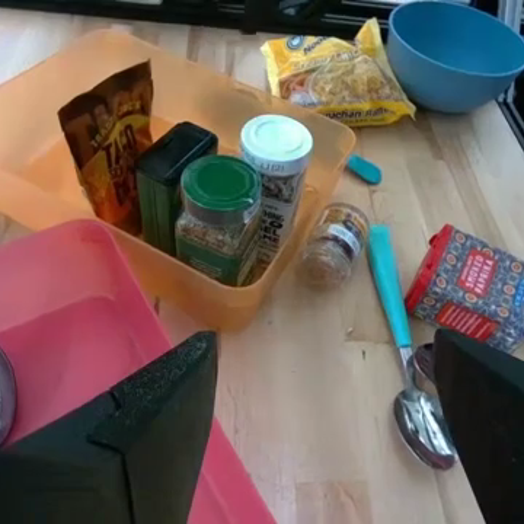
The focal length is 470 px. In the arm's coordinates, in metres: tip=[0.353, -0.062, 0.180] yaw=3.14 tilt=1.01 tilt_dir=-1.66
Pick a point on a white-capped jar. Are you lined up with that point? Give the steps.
White-capped jar: at (274, 136)
Going straight down, the gripper lands at: (256, 509)
Error right in the image ~ -0.005 m (measured parallel to the ground, though from here the point appears right of the landing spot)
Error up in the image ~ 0.189 m
Image right, in the arm's axes = (cos(yaw), sin(yaw)) = (cos(3.14), sin(3.14)) = (-1.000, 0.002)
Image up, in the arm's axes = (-sin(yaw), cos(yaw)) = (-0.002, -1.000)
Move = error right * image right + error up * image up = -0.005 * (-1.000, 0.002) + 0.189 * (-0.002, -1.000) = (0.005, -0.189) m
New position = tip + move = (0.353, -0.062) + (0.005, -0.189) = (0.358, -0.251) m
Distance to move = sqrt(0.005**2 + (-0.189)**2) = 0.189 m
Lined up (within 0.02 m)? 0.189 >= 0.02, so no
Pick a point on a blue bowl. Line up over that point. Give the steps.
Blue bowl: at (449, 77)
Going straight down, the gripper lands at: (256, 509)
Error right in the image ~ 0.169 m
Error up in the image ~ 0.372 m
Image right, in the arm's axes = (cos(yaw), sin(yaw)) = (cos(3.14), sin(3.14)) = (-1.000, 0.002)
Image up, in the arm's axes = (-sin(yaw), cos(yaw)) = (-0.002, -1.000)
Move = error right * image right + error up * image up = 0.169 * (-1.000, 0.002) + 0.372 * (-0.002, -1.000) = (-0.170, -0.372) m
New position = tip + move = (0.353, -0.062) + (-0.170, -0.372) = (0.183, -0.434) m
Distance to move = sqrt((-0.170)**2 + (-0.372)**2) = 0.409 m
Lined up before moving (within 0.02 m)? 0.409 >= 0.02, so no
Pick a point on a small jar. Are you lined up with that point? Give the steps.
Small jar: at (219, 219)
Going straight down, the gripper lands at: (256, 509)
Error right in the image ~ -0.033 m
Error up in the image ~ 0.124 m
Image right, in the arm's axes = (cos(yaw), sin(yaw)) = (cos(3.14), sin(3.14)) = (-1.000, 0.002)
Image up, in the arm's axes = (-sin(yaw), cos(yaw)) = (-0.002, -1.000)
Move = error right * image right + error up * image up = -0.033 * (-1.000, 0.002) + 0.124 * (-0.002, -1.000) = (0.033, -0.124) m
New position = tip + move = (0.353, -0.062) + (0.033, -0.124) = (0.386, -0.186) m
Distance to move = sqrt(0.033**2 + (-0.124)**2) = 0.128 m
Lined up (within 0.02 m)? 0.128 >= 0.02, so no
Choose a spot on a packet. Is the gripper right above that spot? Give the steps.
Packet: at (106, 115)
Going straight down, the gripper lands at: (256, 509)
Error right in the image ~ -0.108 m
Error up in the image ~ 0.199 m
Image right, in the arm's axes = (cos(yaw), sin(yaw)) = (cos(3.14), sin(3.14)) = (-1.000, 0.002)
Image up, in the arm's axes = (-sin(yaw), cos(yaw)) = (-0.002, -1.000)
Move = error right * image right + error up * image up = -0.108 * (-1.000, 0.002) + 0.199 * (-0.002, -1.000) = (0.108, -0.199) m
New position = tip + move = (0.353, -0.062) + (0.108, -0.199) = (0.461, -0.261) m
Distance to move = sqrt(0.108**2 + (-0.199)**2) = 0.226 m
Lined up (within 0.02 m)? 0.226 >= 0.02, so no
